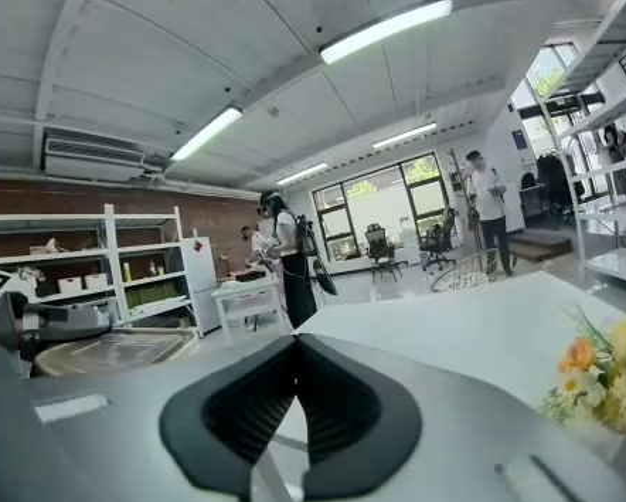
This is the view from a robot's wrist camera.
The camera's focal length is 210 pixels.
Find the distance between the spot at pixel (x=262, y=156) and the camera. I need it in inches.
149.6in
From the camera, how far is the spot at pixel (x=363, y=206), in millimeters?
4725mm
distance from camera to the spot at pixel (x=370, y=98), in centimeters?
264.6cm
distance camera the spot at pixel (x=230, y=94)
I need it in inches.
77.3in
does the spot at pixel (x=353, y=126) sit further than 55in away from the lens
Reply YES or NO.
YES
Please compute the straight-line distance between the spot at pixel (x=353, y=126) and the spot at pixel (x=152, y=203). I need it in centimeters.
376.0cm
